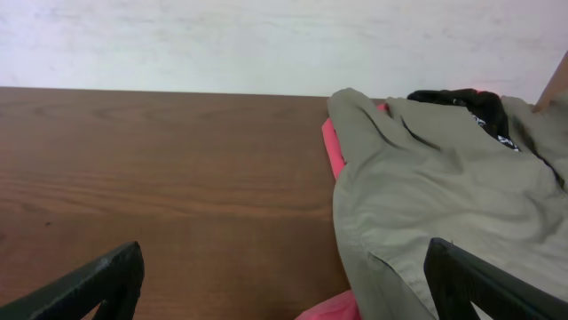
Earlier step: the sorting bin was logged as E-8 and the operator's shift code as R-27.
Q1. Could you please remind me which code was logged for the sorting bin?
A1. E-8

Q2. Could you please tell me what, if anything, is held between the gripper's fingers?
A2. Nothing, the gripper is empty

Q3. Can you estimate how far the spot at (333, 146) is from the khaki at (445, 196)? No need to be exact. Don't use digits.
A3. one hundred sixty-two millimetres

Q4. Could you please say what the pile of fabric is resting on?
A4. A brown wooden surface

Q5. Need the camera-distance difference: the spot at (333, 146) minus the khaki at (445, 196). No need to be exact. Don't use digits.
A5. one hundred seven millimetres

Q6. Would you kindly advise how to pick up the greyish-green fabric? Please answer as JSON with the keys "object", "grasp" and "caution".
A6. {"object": "greyish-green fabric", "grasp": "pinch a raised fold or edge between the fingers and lift slowly", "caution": "avoid catching the other fabrics lying against it"}

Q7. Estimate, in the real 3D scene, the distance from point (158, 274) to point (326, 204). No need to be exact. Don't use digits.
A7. one hundred ninety-three millimetres

